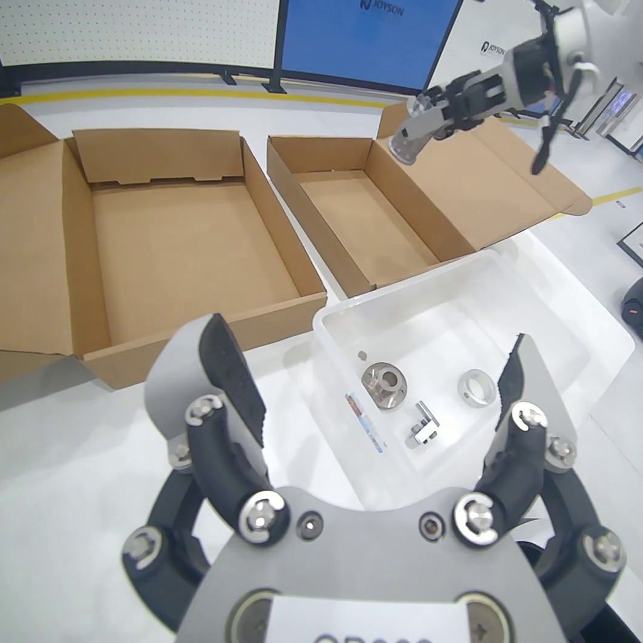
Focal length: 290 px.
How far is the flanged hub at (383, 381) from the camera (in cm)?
33.7
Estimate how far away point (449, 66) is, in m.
2.018
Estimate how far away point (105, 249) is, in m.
0.330
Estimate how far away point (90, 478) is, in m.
0.227
